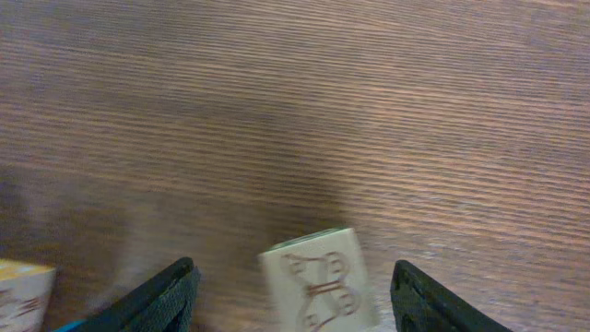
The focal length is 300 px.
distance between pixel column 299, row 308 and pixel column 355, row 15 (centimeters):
13.3
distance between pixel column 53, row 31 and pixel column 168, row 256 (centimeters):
12.5
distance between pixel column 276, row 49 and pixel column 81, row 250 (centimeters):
12.4
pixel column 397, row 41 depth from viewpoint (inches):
5.6
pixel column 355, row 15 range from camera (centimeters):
14.6
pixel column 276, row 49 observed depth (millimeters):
143
